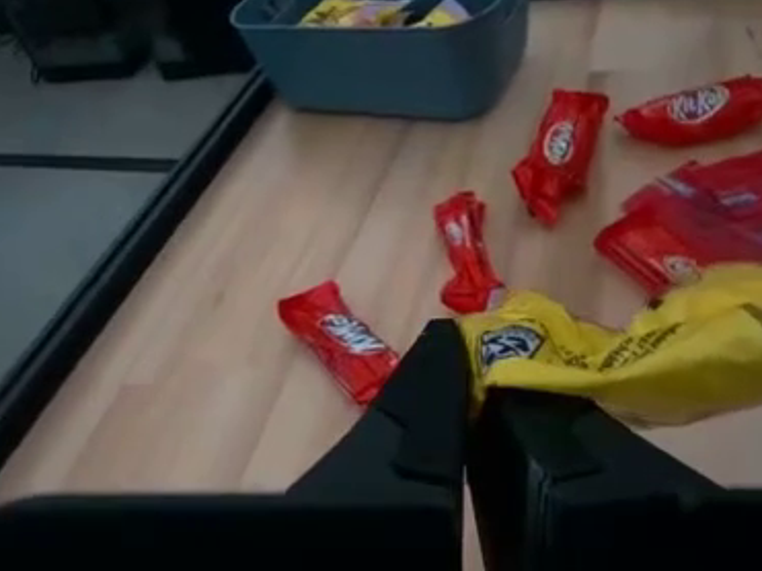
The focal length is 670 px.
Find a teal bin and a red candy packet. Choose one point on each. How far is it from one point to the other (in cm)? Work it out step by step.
Teal bin: at (405, 72), depth: about 43.6 cm
Red candy packet: at (358, 358), depth: about 30.9 cm
Offset in the image plane: about 16.5 cm
Depth offset = 43.6 - 30.9 = 12.7 cm
Distance = sqrt(offset in the image plane^2 + depth offset^2) = sqrt(16.5^2 + 12.7^2) = 20.8 cm
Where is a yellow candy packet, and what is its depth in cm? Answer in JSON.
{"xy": [760, 333], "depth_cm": 7.0}
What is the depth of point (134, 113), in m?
2.418
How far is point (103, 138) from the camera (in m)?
2.325
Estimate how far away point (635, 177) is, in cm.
38.0
